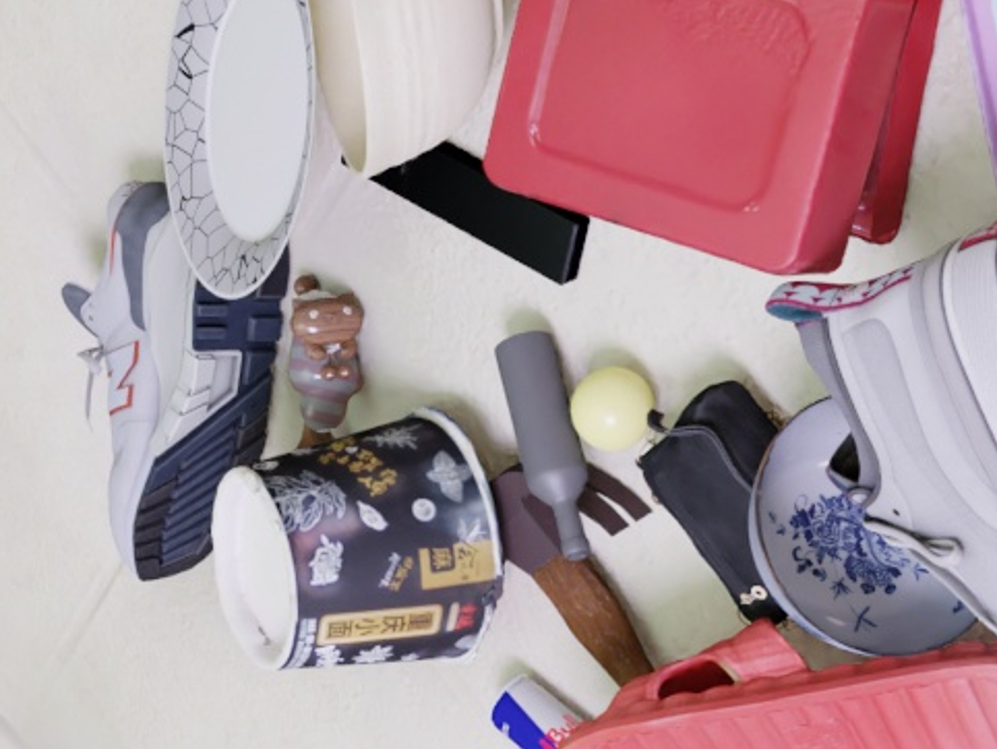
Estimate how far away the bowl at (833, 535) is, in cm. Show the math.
Opposite edges: (787, 422), (933, 650)
Actual size across the view ≈ 11.4 cm
Size in pixels = √((933 − 787)² + (650 − 422)²) = 271 px
Focal length ≈ 1900 px
Distance from the camera = focal length × actual size ÷ size in pixels = 1900 × 11.4 ÷ 271 = 79.9 cm
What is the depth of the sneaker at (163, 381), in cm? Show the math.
Opposite edges: (171, 212), (118, 545)
Actual size across the view ≈ 19.4 cm
Size in pixels = √((171 − 118)² + (545 − 212)²) = 337 px
Distance from the camera = focal length × actual size ÷ size in pixels = 1900 × 19.4 ÷ 337 = 109.4 cm
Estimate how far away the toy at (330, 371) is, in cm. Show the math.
Opposite edges: (315, 276), (311, 446)
Actual size across the view ≈ 9.2 cm
Size in pixels = √((315 − 311)² + (446 − 276)²) = 170 px
Distance from the camera = focal length × actual size ÷ size in pixels = 1900 × 9.2 ÷ 170 = 102.8 cm
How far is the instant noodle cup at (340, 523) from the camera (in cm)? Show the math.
Opposite edges: (212, 538), (502, 538)
Actual size across the view ≈ 14.9 cm
Size in pixels = 502 − 212 = 290 px
Distance from the camera = focal length × actual size ÷ size in pixels = 1900 × 14.9 ÷ 290 = 97.6 cm
